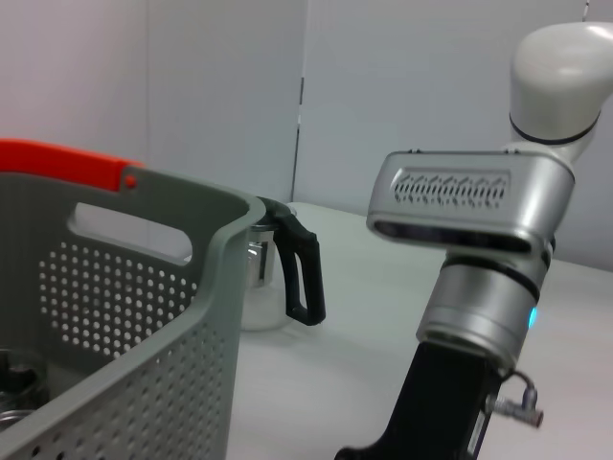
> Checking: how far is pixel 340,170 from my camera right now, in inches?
It's roughly 38 inches from the lens.
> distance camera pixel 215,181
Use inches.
It's about 30 inches away.
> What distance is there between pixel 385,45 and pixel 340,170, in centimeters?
Estimated: 21 centimeters.
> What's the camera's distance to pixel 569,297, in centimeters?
The camera is 73 centimeters from pixel 569,297.
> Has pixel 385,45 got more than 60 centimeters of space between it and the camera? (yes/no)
Yes
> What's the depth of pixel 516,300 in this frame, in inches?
That's 12 inches.
